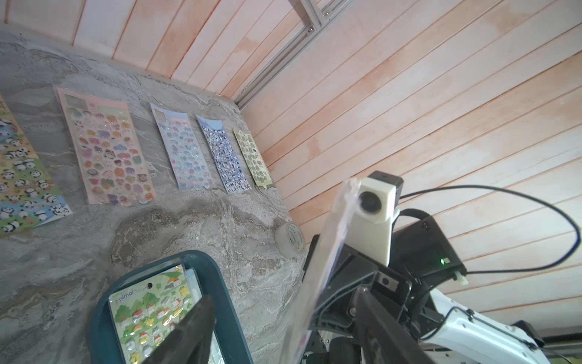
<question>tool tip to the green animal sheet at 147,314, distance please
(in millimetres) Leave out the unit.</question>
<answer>291</answer>
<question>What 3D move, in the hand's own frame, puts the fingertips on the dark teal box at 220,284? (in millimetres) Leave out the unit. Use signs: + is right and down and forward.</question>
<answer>[-106, 195, 166]</answer>
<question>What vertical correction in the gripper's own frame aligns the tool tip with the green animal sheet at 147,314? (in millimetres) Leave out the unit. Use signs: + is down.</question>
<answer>187</answer>
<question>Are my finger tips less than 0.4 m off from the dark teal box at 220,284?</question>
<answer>yes</answer>
